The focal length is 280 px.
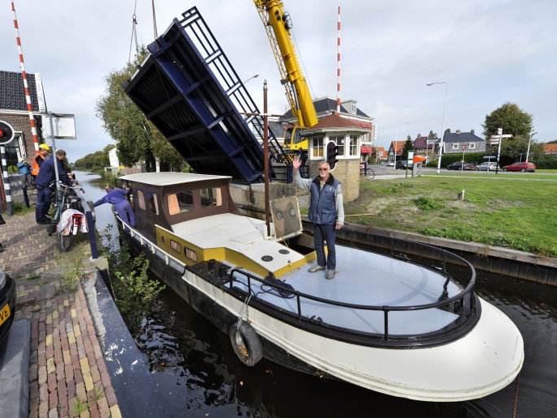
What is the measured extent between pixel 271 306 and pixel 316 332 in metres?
0.83

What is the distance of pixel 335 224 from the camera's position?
5.03 m

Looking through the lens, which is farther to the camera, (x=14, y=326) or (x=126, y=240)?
(x=126, y=240)

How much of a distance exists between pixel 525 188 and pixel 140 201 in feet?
58.0

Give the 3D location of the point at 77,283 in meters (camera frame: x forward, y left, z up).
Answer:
(4.73, 3.47, -1.29)

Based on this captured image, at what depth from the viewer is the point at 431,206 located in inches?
457

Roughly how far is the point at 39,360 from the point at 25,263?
11.8ft

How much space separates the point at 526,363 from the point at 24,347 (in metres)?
7.24

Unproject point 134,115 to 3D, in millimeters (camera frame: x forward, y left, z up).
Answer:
(20371, 10655, 6933)

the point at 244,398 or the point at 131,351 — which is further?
the point at 244,398

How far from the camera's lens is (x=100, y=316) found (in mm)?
3930

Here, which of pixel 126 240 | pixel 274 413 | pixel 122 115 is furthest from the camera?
pixel 122 115

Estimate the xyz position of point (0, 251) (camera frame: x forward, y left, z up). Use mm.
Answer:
(5950, 6043, -922)

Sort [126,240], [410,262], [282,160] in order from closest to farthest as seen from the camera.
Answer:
[410,262] < [126,240] < [282,160]

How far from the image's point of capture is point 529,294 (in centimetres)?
697

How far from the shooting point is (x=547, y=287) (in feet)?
23.4

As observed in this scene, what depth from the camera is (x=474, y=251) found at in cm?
826

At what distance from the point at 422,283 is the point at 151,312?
5.71 m

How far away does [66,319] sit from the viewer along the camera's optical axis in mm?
3767

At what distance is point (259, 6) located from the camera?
12.5 m

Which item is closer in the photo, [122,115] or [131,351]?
[131,351]

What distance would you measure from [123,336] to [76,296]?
4.61 feet

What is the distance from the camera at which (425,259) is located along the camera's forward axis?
9.26 m
